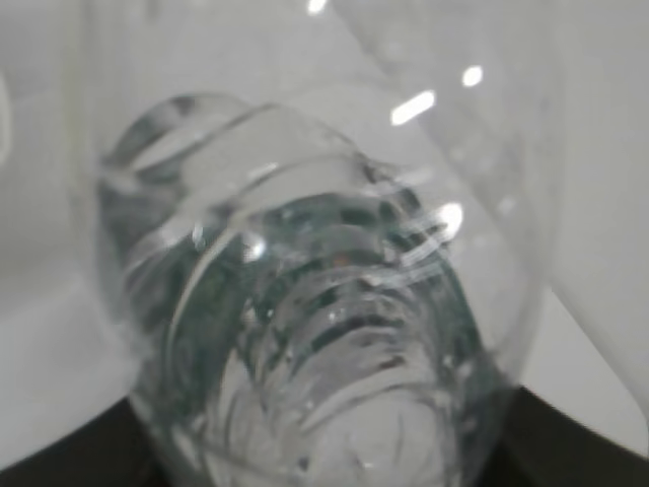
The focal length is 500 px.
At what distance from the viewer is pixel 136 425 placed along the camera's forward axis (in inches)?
2.88

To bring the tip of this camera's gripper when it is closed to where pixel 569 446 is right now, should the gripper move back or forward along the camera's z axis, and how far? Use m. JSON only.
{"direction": "back", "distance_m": 0.055}

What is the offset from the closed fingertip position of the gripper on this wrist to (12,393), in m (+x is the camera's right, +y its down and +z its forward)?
(-0.129, 0.044, 0.086)

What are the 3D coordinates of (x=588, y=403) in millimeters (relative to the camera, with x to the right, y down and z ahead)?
(230, 156, 440)

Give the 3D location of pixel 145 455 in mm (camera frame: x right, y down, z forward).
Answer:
(-24, 30, 66)

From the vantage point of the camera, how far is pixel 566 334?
0.470m

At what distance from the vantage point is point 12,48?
0.915ft

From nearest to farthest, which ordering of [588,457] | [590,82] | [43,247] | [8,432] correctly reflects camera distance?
[588,457]
[8,432]
[43,247]
[590,82]

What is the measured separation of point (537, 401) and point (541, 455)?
17 millimetres

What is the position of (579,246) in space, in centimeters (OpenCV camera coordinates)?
(25.5, 2.1, 50.6)

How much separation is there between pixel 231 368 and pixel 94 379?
149 millimetres

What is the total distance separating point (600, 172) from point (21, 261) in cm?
46.1

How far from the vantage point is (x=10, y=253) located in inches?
9.10

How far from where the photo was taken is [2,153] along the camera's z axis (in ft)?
0.819

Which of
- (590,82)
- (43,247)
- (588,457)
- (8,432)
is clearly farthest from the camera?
(590,82)

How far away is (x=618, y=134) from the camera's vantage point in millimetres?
439

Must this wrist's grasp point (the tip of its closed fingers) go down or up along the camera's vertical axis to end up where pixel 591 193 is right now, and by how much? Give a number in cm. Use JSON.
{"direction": "up", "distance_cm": 5.6}

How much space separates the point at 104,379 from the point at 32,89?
163mm

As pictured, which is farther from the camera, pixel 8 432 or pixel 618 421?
pixel 618 421

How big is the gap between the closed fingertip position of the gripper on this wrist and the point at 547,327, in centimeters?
39.9

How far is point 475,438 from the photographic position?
0.080 m

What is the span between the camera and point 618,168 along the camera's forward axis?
0.452 metres

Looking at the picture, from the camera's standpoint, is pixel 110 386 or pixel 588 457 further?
pixel 110 386

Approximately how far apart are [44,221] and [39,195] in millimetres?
15

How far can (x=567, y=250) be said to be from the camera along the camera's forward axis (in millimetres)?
517

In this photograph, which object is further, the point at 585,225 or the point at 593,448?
the point at 585,225

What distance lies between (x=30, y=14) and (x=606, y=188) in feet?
1.559
